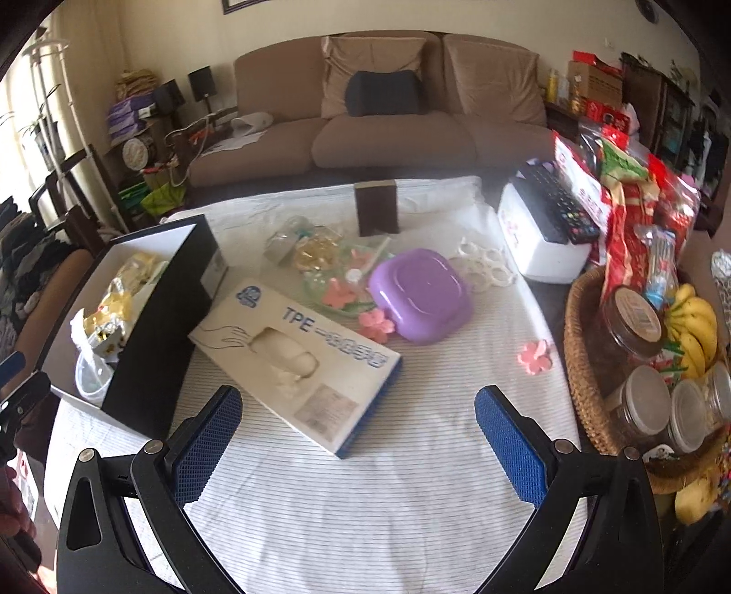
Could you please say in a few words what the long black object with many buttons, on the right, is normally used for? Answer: Controlling a TV or similar device
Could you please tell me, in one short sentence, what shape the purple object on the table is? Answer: It is roughly square with rounded corners.
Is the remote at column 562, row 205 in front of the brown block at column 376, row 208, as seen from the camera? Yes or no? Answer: yes
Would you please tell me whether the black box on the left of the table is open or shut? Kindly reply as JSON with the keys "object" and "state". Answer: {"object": "black box", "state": "open"}
